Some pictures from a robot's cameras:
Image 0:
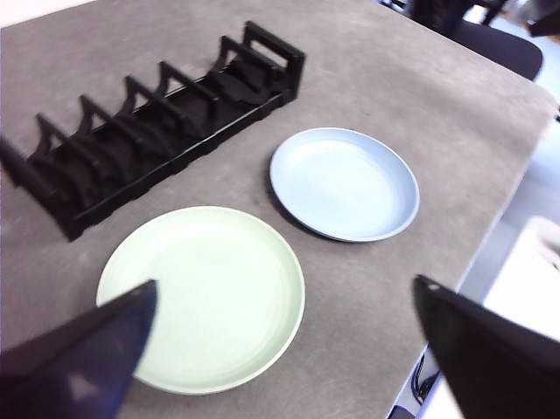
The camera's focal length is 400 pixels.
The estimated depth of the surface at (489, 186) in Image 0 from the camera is 23.6 in.
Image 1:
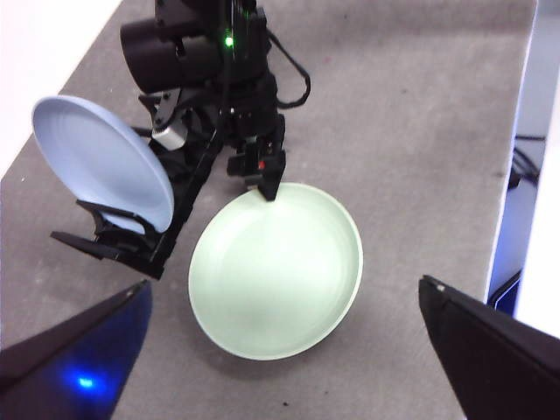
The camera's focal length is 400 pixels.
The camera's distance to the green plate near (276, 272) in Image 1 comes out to 17.7 in.
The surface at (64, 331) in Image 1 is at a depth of 3.7 in.
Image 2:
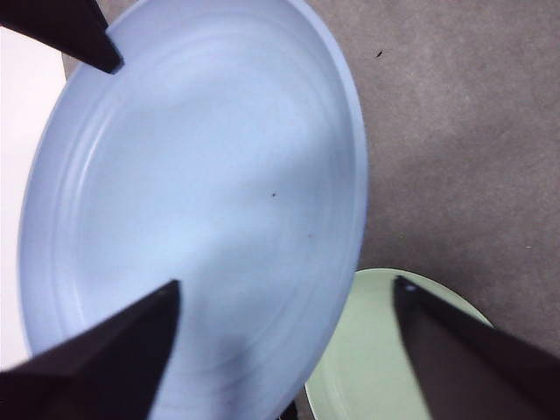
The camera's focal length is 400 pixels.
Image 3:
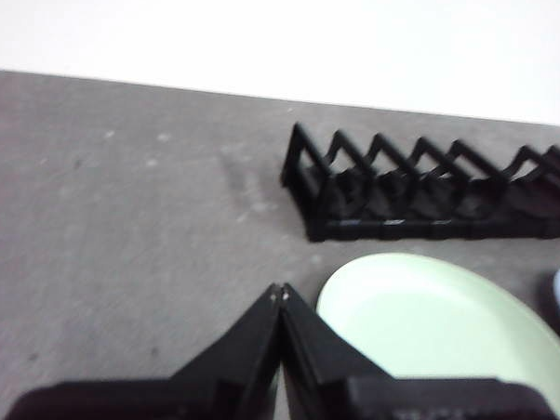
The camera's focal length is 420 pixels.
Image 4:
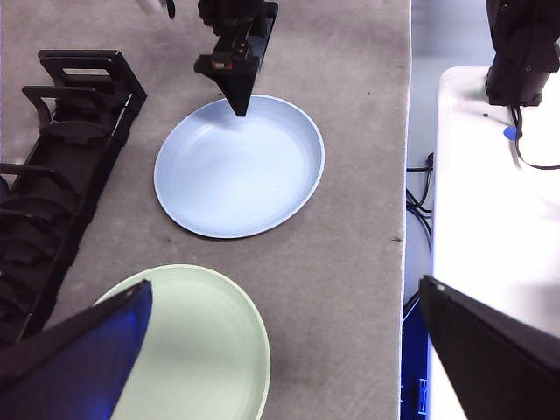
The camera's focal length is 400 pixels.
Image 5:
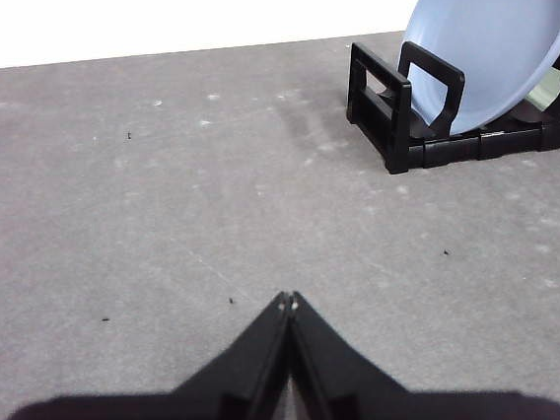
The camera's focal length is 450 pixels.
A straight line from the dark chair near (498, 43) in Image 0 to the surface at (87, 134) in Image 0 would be 66.7 in long.
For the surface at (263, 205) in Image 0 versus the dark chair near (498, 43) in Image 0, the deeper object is the dark chair near (498, 43) in Image 0.
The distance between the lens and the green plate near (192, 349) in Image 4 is 15.0 in.
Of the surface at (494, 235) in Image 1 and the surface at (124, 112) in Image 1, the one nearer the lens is the surface at (494, 235) in Image 1.
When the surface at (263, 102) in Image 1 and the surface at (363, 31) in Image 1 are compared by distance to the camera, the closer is the surface at (263, 102) in Image 1.
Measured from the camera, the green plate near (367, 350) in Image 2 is 14.2 in away.
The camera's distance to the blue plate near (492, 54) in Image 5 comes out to 15.2 in.
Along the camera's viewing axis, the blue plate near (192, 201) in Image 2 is 6.7 in out.
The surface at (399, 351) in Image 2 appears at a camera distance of 13.3 in.
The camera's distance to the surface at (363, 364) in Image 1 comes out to 15.0 in.
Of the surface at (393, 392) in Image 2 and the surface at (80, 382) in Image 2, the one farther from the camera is the surface at (393, 392) in Image 2.
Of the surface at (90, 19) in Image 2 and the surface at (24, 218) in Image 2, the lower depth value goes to the surface at (90, 19) in Image 2.
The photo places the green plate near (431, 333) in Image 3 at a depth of 13.6 in.
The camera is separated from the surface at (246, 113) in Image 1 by 15.6 in.
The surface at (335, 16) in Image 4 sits 23.2 in from the camera.
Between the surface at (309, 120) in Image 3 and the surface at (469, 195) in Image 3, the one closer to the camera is the surface at (469, 195) in Image 3.
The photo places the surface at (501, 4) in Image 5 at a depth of 15.3 in.
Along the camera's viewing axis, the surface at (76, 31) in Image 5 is 25.1 in out.
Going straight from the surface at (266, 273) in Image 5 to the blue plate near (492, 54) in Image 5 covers 10.9 in.
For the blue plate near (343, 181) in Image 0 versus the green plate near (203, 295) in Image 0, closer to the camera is the green plate.
